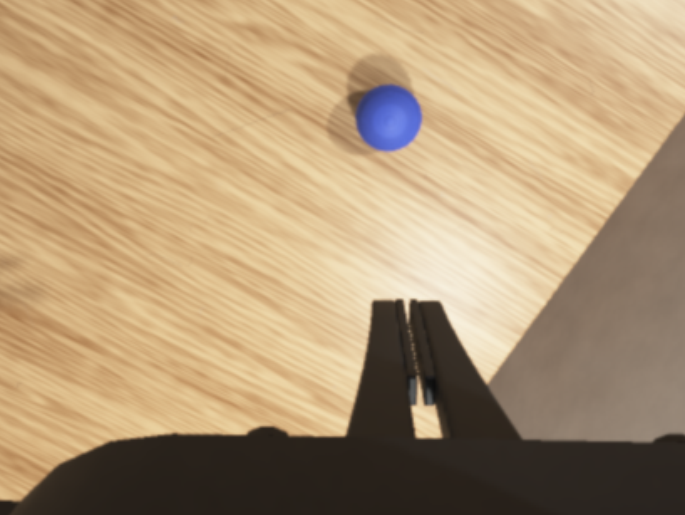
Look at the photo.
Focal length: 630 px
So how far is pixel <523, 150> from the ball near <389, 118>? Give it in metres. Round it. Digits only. 0.10
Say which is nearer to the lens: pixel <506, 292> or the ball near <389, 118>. ball near <389, 118>
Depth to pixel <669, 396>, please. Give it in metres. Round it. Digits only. 0.80
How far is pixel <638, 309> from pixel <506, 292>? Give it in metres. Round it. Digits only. 0.61
